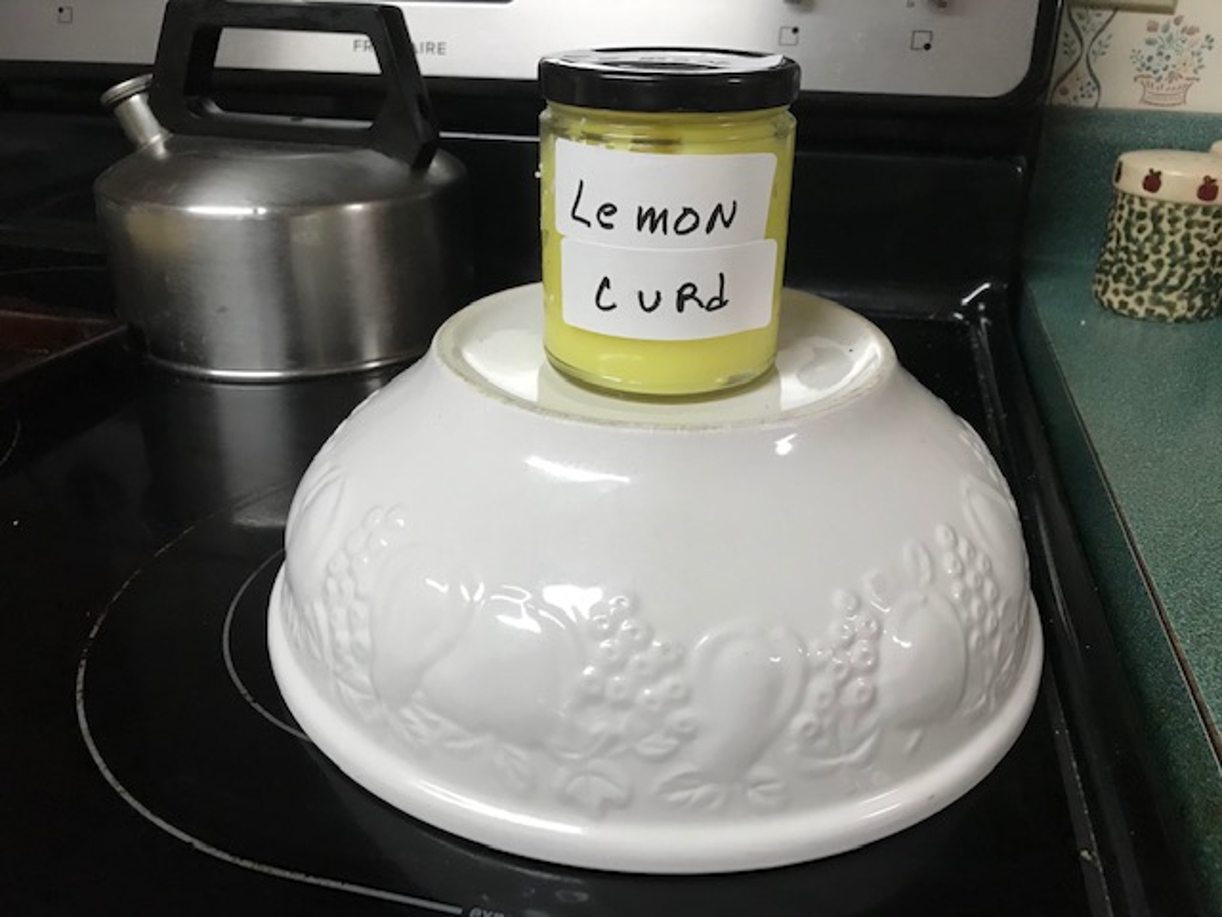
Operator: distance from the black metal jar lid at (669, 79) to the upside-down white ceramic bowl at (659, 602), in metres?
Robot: 0.145 m.
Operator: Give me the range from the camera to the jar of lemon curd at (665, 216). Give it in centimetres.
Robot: 51.1 cm.
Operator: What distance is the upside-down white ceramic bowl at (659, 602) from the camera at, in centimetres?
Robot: 48.7 cm.
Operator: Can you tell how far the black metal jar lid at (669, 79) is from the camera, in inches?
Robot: 19.0 in.
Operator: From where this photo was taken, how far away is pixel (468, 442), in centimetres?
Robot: 52.3 cm.
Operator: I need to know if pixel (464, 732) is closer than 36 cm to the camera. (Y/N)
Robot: N.
